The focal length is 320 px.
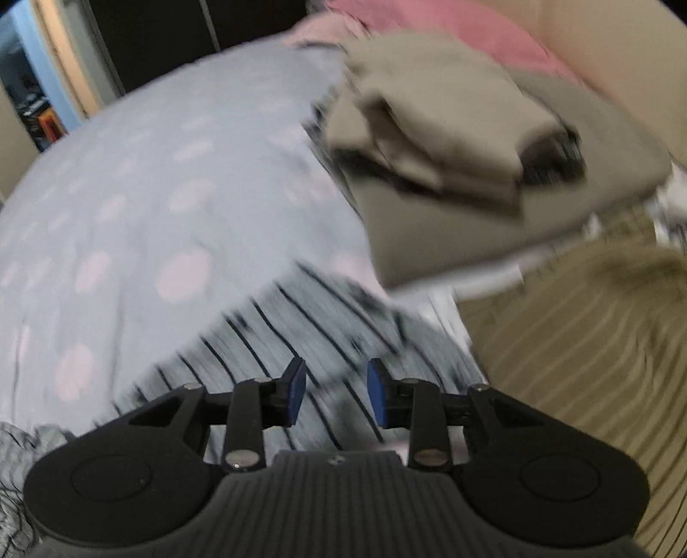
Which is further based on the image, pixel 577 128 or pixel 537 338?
pixel 577 128

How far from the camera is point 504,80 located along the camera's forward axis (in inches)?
10.10

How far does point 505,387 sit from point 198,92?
0.952 m

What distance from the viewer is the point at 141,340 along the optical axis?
27.6 centimetres

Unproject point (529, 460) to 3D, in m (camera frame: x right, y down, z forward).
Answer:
(0.038, 0.035, 0.049)

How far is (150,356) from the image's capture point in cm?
26.5

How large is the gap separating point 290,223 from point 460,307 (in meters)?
0.202

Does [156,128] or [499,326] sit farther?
[156,128]

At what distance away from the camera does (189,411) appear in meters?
0.071

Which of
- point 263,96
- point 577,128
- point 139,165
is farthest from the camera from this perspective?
point 263,96

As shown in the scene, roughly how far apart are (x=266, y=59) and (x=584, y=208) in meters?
0.948

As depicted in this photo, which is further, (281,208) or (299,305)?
(281,208)

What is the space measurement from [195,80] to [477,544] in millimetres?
1167

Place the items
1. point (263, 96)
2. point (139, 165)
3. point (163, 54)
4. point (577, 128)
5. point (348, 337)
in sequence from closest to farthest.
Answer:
point (348, 337), point (577, 128), point (139, 165), point (263, 96), point (163, 54)

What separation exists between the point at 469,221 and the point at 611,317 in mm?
149

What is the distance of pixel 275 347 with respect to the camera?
0.841 feet

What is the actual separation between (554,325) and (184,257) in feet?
1.146

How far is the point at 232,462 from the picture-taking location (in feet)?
0.176

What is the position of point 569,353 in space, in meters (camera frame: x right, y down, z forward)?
(0.116, 0.033, 0.128)

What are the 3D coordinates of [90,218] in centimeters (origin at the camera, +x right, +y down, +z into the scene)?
(-43.7, -12.2, 43.3)

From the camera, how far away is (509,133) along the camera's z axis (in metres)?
0.224

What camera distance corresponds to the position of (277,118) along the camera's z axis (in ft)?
1.636

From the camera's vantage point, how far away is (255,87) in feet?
2.065
